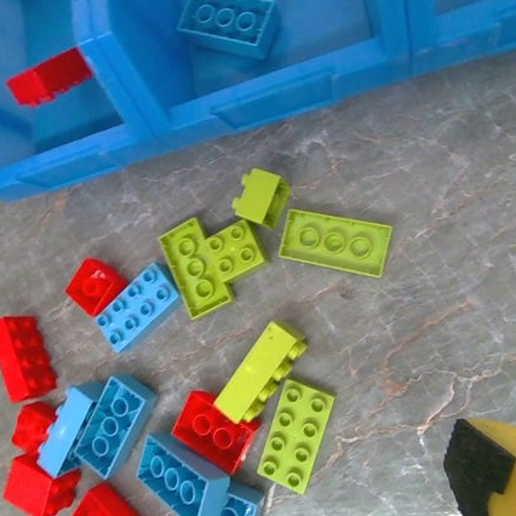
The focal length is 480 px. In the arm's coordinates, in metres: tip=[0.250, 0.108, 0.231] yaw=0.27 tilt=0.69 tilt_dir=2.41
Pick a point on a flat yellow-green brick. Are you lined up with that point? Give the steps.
Flat yellow-green brick: pixel (334, 242)
Spot straight below the gripper: (355, 355)
Gap right in the picture ≈ -0.010 m
Gap up in the picture ≈ 0.070 m
Picture right, in the arm's axes = (cos(yaw), sin(yaw)) = (cos(0.27), sin(0.27)) = (0.964, 0.267)
Picture up, in the arm's axes = (-sin(yaw), cos(yaw)) = (-0.267, 0.964)
Move = gap right × picture right + gap up × picture up = -0.010 × (0.964, 0.267) + 0.070 × (-0.267, 0.964) = (-0.028, 0.065) m
Target = tip + move = (0.250, 0.108) + (-0.028, 0.065) = (0.222, 0.173) m
Distance to move = √((-0.028)² + 0.065²) = 0.071 m
Lined up (within 0.02 m)? 0.071 ≥ 0.02, so no
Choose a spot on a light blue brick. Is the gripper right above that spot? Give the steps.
Light blue brick: pixel (228, 22)
Spot straight below the gripper: (355, 355)
Gap right in the picture ≈ -0.074 m
Gap up in the picture ≈ 0.227 m
Picture right, in the arm's axes = (cos(yaw), sin(yaw)) = (cos(0.27), sin(0.27)) = (0.964, 0.267)
Picture up, in the arm's axes = (-sin(yaw), cos(yaw)) = (-0.267, 0.964)
Move = gap right × picture right + gap up × picture up = -0.074 × (0.964, 0.267) + 0.227 × (-0.267, 0.964) = (-0.132, 0.199) m
Target = tip + move = (0.250, 0.108) + (-0.132, 0.199) = (0.118, 0.307) m
Distance to move = √((-0.132)² + 0.199²) = 0.239 m
Lined up (within 0.02 m)? 0.239 ≥ 0.02, so no
